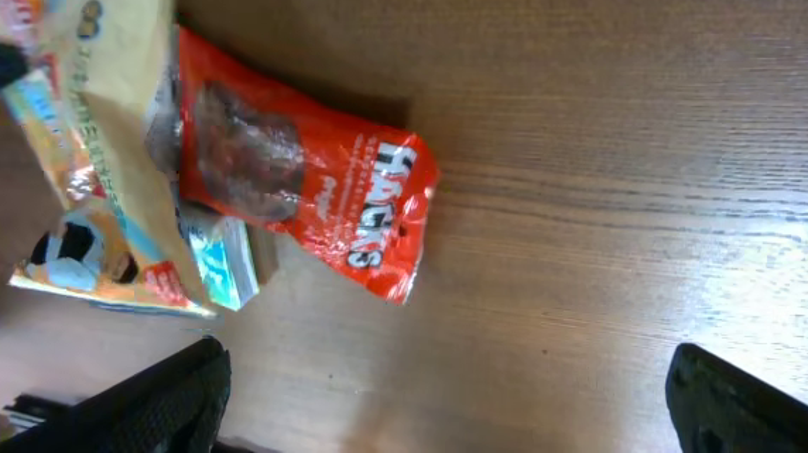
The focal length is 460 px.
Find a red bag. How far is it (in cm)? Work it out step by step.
Pixel: (327, 177)
Opposite edges: (183, 118), (424, 228)
Apparent span = √((424 - 183)² + (228 - 118)²) = 265 px
True span ≈ 14.2 cm
Distance from the camera = focal length · true span / apparent span = 460 · 14.2 / 265 = 24.6 cm
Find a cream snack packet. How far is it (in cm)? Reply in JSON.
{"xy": [113, 257], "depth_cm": 24.2}
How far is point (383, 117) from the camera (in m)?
0.252
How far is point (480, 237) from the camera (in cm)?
27.0
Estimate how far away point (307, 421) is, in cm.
41.9
